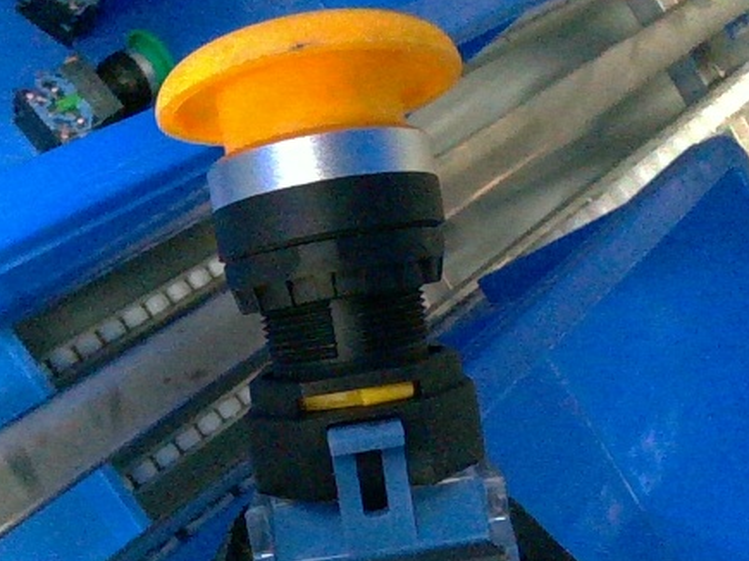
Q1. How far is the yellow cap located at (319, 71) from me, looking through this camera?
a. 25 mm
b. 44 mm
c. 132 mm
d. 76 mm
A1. d.

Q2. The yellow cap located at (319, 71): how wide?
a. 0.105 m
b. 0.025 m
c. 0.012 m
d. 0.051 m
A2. c.

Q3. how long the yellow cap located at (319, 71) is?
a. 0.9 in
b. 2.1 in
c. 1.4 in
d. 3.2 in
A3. c.

